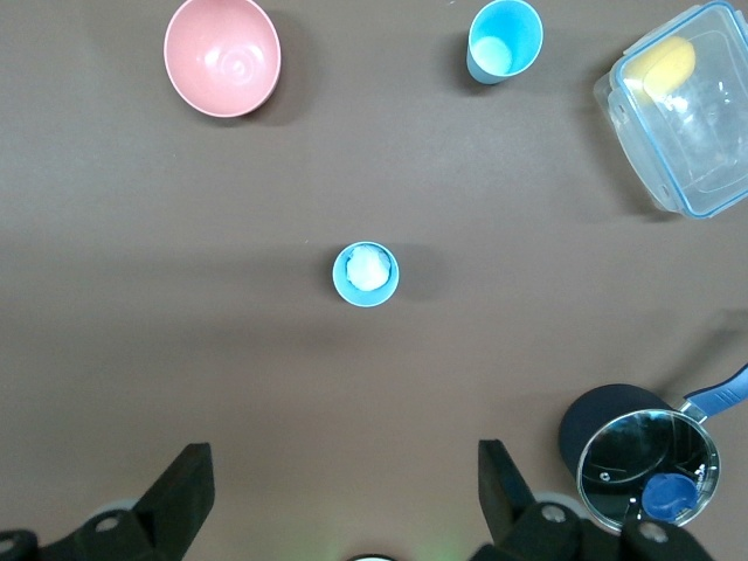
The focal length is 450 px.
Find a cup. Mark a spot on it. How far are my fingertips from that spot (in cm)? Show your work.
Where the fingertips would meet: pixel (347, 447), depth ≈ 16.4 cm
Cup: pixel (505, 40), depth ≈ 53.2 cm
Forward = object depth − fingertip depth = 53.2 − 16.4 = 36.8 cm
Right of the fingertips ≈ 16.3 cm
Down from the fingertips ≈ -34.7 cm
Straight-line distance = √(forward² + right² + down²) = √(36.8² + 16.3² + (-34.7)²) = 53.1 cm
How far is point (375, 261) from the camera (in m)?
0.592
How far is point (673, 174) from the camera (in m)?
0.498
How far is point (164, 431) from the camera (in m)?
0.664
